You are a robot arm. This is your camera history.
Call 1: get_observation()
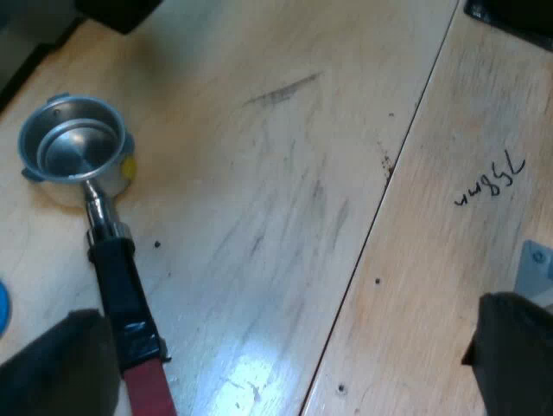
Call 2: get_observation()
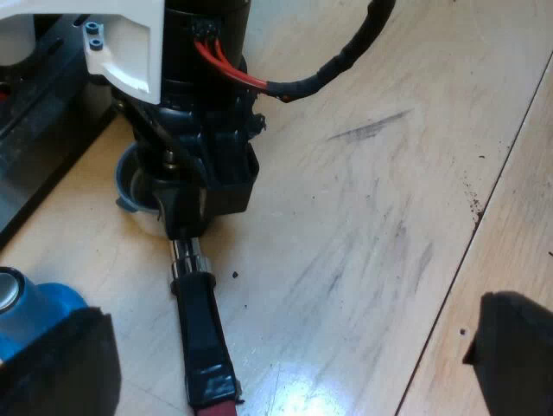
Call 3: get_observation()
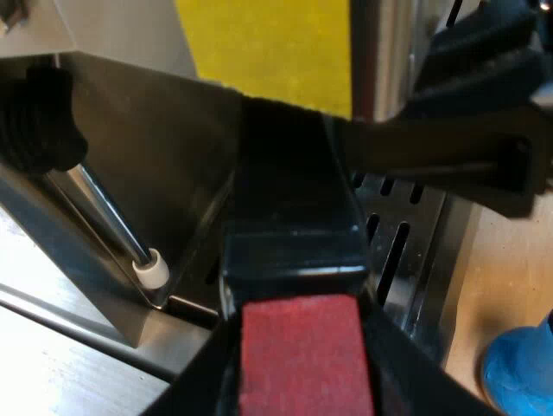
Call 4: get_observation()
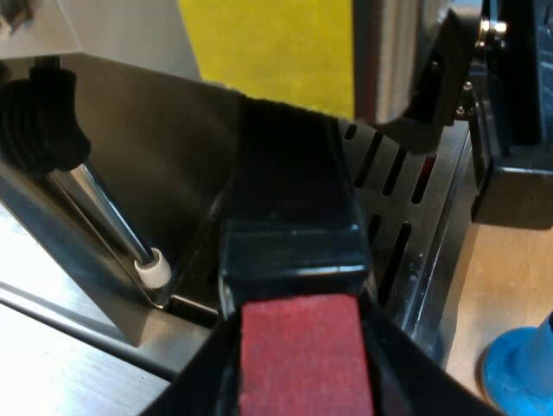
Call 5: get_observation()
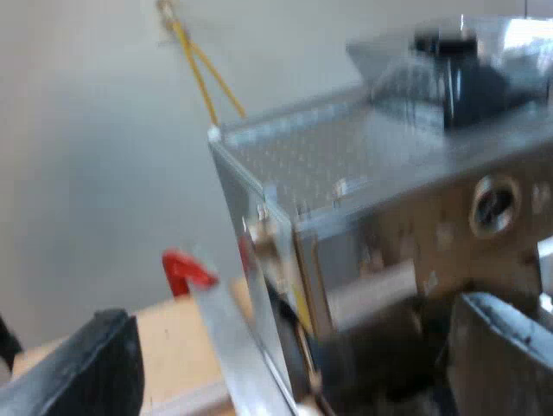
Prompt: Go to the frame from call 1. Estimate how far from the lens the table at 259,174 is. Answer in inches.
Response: 13.9

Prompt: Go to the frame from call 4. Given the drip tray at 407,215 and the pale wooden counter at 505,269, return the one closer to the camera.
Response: drip tray

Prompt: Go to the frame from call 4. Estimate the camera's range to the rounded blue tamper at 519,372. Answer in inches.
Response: 9.9

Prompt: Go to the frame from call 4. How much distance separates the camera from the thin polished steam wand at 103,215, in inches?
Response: 7.5

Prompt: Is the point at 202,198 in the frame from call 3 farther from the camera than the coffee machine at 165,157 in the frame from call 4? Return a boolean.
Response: True

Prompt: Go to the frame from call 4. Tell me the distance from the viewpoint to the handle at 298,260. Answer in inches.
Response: 3.4

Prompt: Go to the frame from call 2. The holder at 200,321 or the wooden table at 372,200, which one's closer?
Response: holder

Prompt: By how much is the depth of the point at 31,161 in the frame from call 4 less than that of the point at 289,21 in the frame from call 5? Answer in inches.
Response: 41.3

